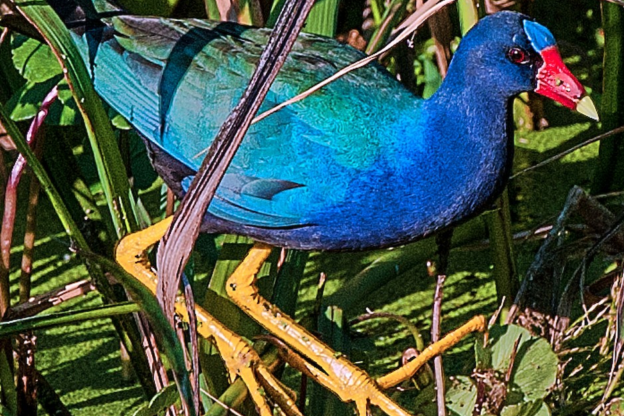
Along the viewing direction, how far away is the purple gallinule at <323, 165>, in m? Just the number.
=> 0.940
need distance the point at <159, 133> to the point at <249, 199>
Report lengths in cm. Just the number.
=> 7.0
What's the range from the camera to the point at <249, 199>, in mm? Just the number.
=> 952
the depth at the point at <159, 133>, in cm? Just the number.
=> 98.2
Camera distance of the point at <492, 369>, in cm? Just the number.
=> 97.0
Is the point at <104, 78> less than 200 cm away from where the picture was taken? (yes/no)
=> yes
